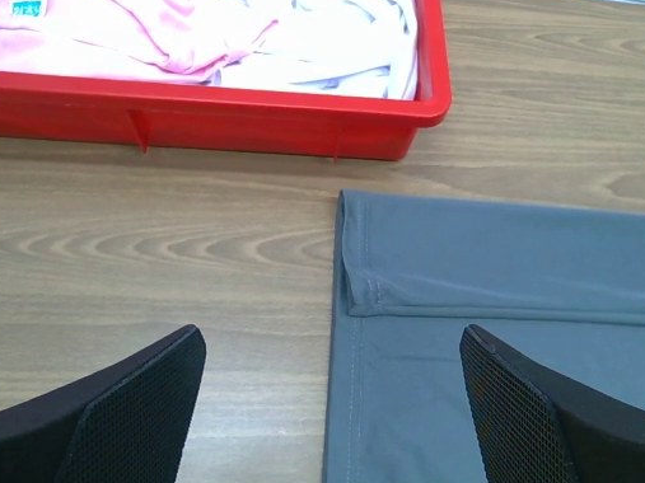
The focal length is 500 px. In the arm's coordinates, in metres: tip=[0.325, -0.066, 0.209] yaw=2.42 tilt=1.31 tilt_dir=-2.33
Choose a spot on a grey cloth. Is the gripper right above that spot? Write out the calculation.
Grey cloth: pixel (634, 304)
Going straight down, the gripper lands at: (304, 426)
Gap right in the image ≈ 0.252 m
Gap up in the image ≈ 0.094 m
Image right, in the arm's axes = (cos(yaw), sin(yaw)) = (cos(2.42), sin(2.42)) = (-0.751, 0.661)
Image up, in the arm's axes = (-sin(yaw), cos(yaw)) = (-0.661, -0.751)
Move = gap right * image right + gap up * image up = 0.252 * (-0.751, 0.661) + 0.094 * (-0.661, -0.751) = (-0.251, 0.096) m
Goal = tip + move = (0.325, -0.066) + (-0.251, 0.096) = (0.074, 0.030) m
Distance to move = sqrt((-0.251)^2 + 0.096^2) = 0.269 m
Lined up (within 0.02 m)? 0.269 >= 0.02, so no
